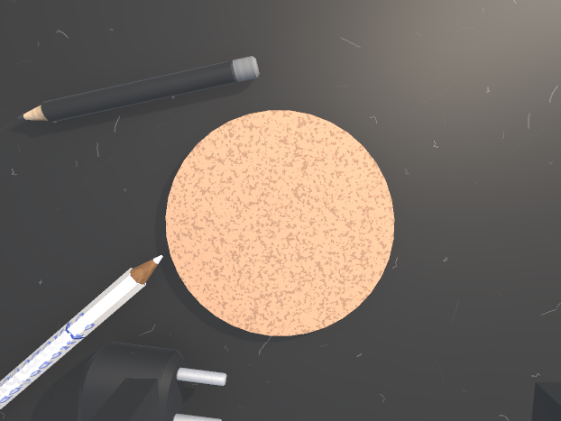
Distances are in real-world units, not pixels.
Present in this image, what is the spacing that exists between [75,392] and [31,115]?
0.365 ft

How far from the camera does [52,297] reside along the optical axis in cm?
14.9

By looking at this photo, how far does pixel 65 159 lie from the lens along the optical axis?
0.142 m

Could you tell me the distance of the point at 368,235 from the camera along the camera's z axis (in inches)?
5.28

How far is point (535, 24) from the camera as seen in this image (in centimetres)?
12.5

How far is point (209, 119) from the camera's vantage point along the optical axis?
0.137 m

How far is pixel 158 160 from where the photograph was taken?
0.140 m

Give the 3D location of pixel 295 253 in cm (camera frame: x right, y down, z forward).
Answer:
(0.6, 1.6, 13.7)

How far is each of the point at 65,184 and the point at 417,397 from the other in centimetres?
16.2

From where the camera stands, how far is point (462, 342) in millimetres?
141

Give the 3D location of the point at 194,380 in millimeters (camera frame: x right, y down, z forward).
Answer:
(-31, 62, 134)

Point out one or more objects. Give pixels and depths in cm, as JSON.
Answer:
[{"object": "coaster", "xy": [280, 223], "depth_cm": 13.6}, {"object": "pencil", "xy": [61, 342], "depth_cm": 14.3}]

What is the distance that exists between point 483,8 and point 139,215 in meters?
0.146

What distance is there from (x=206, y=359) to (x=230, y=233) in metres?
0.054

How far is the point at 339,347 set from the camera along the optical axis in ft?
0.473
